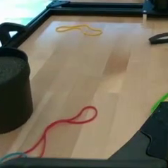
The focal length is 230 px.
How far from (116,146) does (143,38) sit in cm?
33.9

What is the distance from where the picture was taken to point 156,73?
0.454 meters

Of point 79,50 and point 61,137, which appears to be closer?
point 61,137

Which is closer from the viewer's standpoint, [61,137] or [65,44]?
[61,137]

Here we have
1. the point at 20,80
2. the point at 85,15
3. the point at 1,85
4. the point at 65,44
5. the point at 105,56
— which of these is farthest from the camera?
the point at 85,15

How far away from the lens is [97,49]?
0.570 metres

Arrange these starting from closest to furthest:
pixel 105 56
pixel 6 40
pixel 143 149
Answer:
pixel 143 149 → pixel 105 56 → pixel 6 40

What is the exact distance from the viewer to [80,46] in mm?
591

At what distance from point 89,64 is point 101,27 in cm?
19.3

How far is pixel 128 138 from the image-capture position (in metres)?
0.344

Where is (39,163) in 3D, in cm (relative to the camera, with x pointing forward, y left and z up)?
(3.9, 0.7, -1.2)

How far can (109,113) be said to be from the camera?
1.282 feet

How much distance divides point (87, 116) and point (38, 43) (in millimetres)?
314

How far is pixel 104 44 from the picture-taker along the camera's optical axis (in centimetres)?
58.5

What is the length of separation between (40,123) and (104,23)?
0.396 metres

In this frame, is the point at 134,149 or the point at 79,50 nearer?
the point at 134,149

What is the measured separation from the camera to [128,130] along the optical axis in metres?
0.355

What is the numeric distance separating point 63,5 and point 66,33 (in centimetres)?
17.7

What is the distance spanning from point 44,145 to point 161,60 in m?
0.294

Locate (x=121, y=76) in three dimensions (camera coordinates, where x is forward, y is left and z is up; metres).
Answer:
(0.465, -0.078, 0.015)

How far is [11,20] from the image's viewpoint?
312.9cm

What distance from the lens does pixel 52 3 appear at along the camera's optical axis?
0.803 m

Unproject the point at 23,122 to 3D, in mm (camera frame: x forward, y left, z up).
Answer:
(406, 93, -61)
